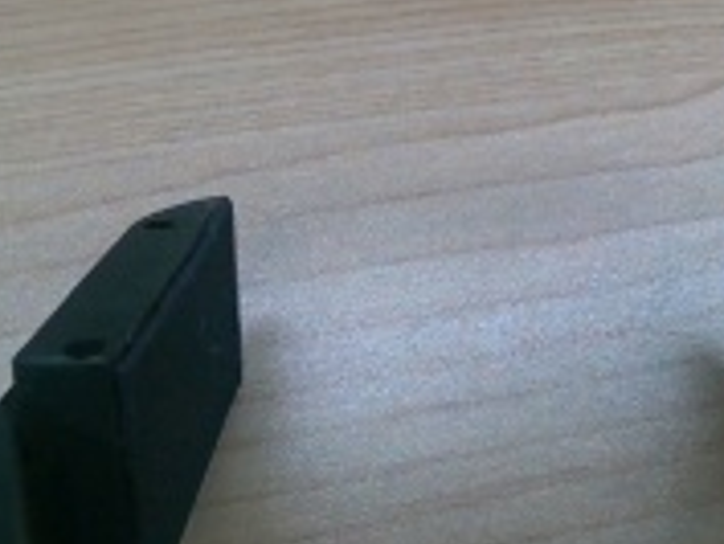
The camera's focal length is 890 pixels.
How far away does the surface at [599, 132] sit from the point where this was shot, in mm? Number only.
125
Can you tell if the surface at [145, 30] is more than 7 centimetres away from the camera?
Yes.
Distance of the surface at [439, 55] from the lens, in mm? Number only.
132
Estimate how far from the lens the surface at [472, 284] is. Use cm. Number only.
11.6
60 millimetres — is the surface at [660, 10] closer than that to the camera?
No.
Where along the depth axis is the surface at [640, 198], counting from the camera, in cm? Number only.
12.0
